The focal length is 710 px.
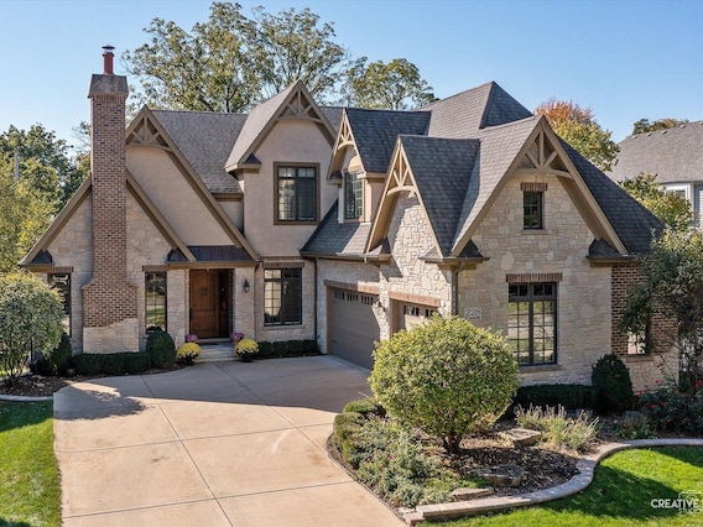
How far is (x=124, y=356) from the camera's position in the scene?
19.6 meters

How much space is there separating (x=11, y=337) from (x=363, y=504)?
1032cm

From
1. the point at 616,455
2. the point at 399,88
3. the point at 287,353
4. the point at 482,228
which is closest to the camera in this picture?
the point at 616,455

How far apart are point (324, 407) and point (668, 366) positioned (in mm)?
7902

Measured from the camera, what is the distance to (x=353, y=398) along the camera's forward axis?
53.8 ft

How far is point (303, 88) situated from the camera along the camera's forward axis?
74.8ft

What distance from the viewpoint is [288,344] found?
22524 mm

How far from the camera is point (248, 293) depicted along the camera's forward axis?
22.3 metres

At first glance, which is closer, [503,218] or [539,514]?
[539,514]

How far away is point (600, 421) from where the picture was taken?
48.2 ft

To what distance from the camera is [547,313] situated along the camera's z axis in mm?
15930

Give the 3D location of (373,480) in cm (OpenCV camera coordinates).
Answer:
(34, 337, 1099)

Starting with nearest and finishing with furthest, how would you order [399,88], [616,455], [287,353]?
[616,455] < [287,353] < [399,88]

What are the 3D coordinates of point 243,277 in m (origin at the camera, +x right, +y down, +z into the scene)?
(-3.41, 0.45, 22.32)

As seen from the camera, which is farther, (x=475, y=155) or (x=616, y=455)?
(x=475, y=155)

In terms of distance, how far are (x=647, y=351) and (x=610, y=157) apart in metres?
13.5

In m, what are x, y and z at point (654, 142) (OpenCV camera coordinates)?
(16.49, -6.58, 38.71)

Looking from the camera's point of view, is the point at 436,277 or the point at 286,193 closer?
the point at 436,277

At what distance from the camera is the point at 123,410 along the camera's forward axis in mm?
15405

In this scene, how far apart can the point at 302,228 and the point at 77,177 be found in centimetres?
2807

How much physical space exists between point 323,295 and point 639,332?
993 cm

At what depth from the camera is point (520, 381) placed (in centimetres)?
1221

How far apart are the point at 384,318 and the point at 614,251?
5.82m
